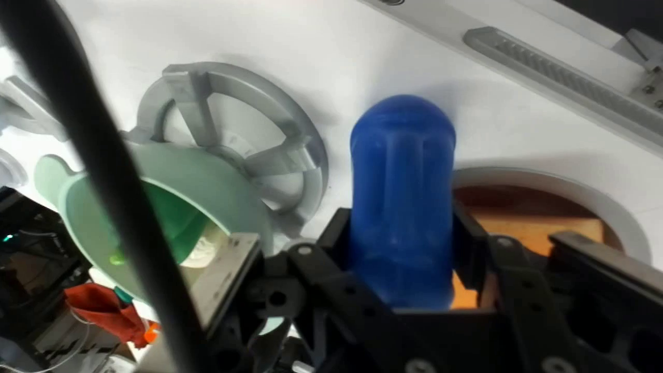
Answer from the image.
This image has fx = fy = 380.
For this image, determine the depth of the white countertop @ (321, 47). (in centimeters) 19.4 cm
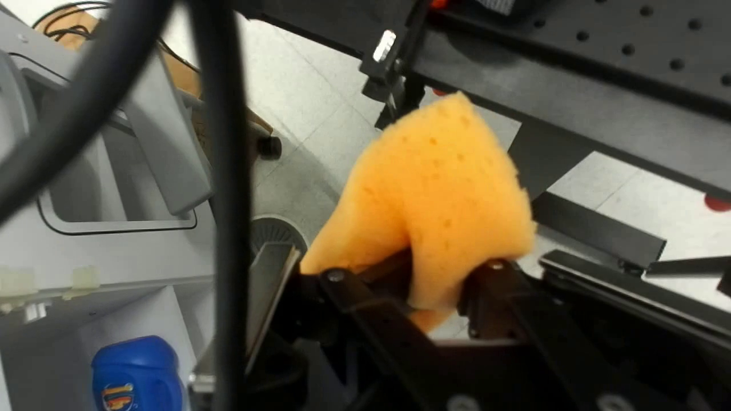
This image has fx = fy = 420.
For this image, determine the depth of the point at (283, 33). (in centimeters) 115.6 cm
